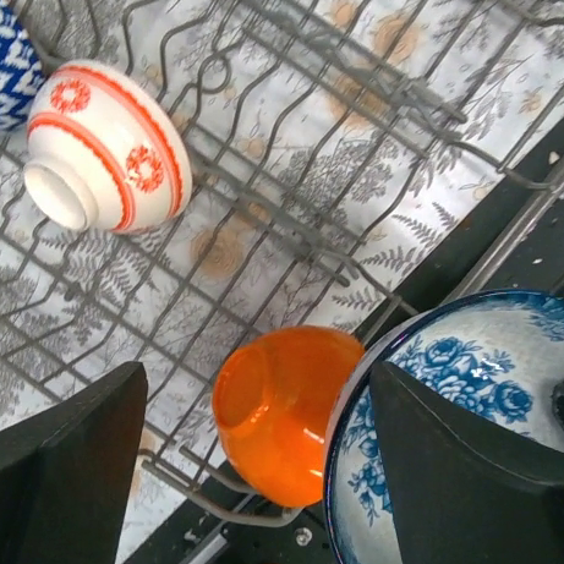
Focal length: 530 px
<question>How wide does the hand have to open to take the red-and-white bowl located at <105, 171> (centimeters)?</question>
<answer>9 cm</answer>
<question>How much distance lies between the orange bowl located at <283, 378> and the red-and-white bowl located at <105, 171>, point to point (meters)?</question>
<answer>0.15 m</answer>
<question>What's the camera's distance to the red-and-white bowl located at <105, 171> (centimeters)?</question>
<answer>30 cm</answer>
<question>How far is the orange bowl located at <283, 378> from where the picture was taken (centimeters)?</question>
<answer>30 cm</answer>
